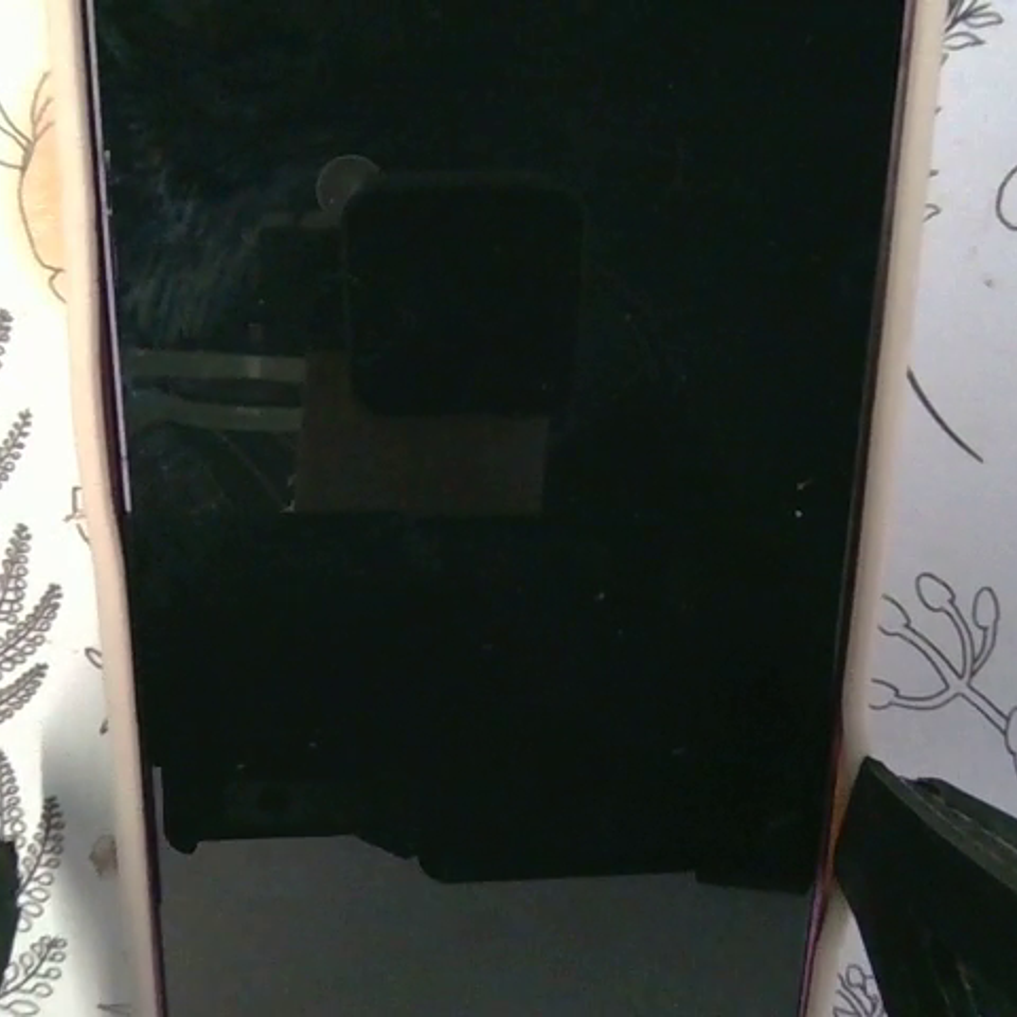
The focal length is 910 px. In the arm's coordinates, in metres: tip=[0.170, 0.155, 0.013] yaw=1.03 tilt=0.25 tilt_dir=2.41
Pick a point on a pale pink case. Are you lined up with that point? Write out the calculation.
Pale pink case: at (490, 490)
Where the gripper would land: (443, 807)
Error right in the picture ≈ 0.005 m
Error up in the picture ≈ 0.036 m
Picture right, in the arm's axes = (cos(yaw), sin(yaw)) = (cos(1.03), sin(1.03)) = (0.515, 0.857)
Picture up, in the arm's axes = (-sin(yaw), cos(yaw)) = (-0.857, 0.515)
Move = error right × picture right + error up × picture up = 0.005 × (0.515, 0.857) + 0.036 × (-0.857, 0.515) = (-0.028, 0.023) m
New position = tip + move = (0.170, 0.155) + (-0.028, 0.023) = (0.142, 0.178) m
Distance to move = √((-0.028)² + 0.023²) = 0.036 m
Lined up (within 0.02 m)? 0.036 ≥ 0.02, so no
